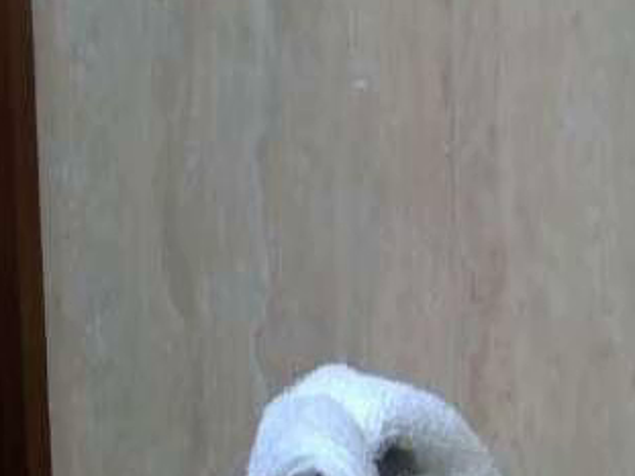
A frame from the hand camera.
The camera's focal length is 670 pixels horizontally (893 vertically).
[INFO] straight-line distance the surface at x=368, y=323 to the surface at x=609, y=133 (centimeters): 13.8
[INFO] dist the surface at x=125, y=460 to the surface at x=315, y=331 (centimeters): 13.1
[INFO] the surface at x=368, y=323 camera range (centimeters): 35.0
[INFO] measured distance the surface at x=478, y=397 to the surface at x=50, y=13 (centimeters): 29.0
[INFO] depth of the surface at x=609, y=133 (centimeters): 31.7
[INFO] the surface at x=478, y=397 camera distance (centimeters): 33.8
